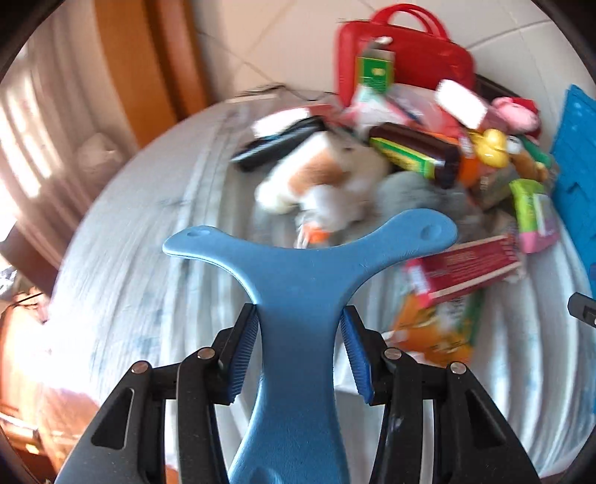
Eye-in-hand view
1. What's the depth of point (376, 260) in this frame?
13.0 centimetres.
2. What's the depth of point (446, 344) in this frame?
15.0 centimetres.
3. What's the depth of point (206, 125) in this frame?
48.4 centimetres.
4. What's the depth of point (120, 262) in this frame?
25.2 centimetres.
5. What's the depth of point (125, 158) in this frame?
92.3 centimetres.
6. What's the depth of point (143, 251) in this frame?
25.9 centimetres.
